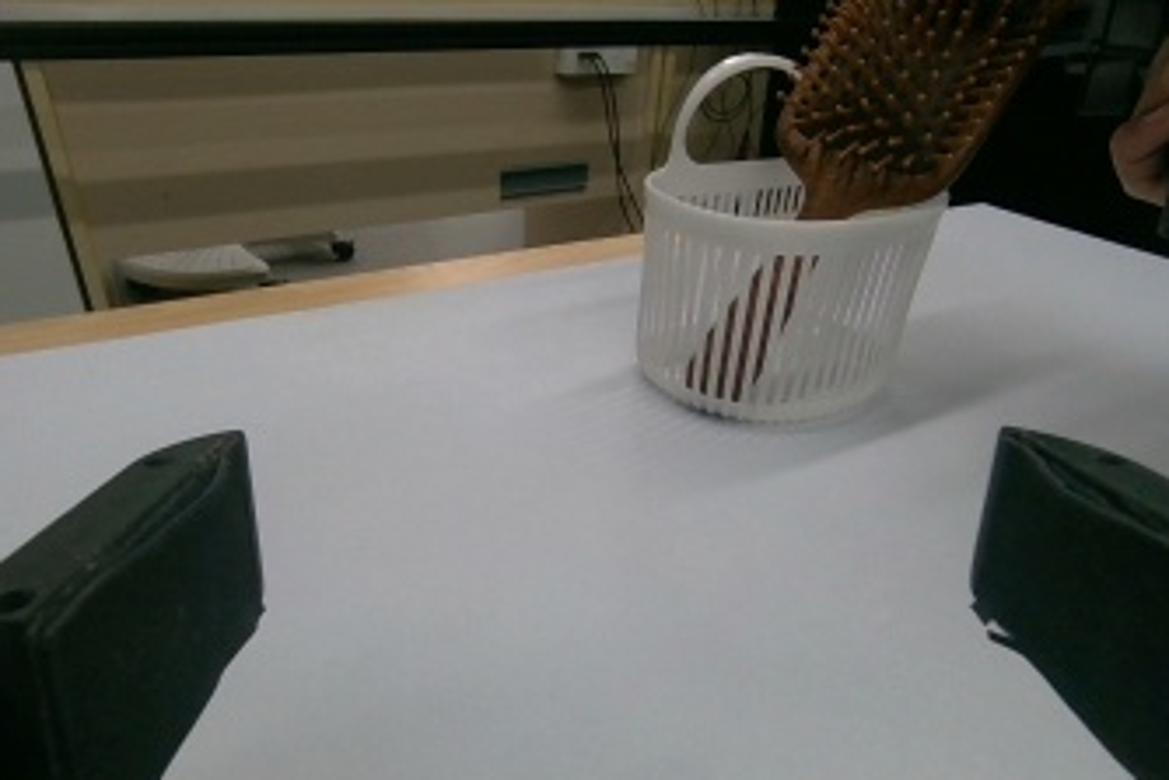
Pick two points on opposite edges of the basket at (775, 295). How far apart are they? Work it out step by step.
Real size ≈ 11.8 cm
Edges: (650, 203), (912, 290)
Size in pixels = sqrt((912 - 650)^2 + (290 - 203)^2) = 276 px
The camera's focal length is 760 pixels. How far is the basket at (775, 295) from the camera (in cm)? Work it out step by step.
Depth = focal length * real size / size in pixels = 760 * 11.8 / 276 = 32.5 cm
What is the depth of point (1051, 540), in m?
0.078
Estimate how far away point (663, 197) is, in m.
0.306
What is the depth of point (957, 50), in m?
0.303
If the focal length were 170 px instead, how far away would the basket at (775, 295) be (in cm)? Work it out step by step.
Depth = focal length * real size / size in pixels = 170 * 11.8 / 276 = 7.3 cm
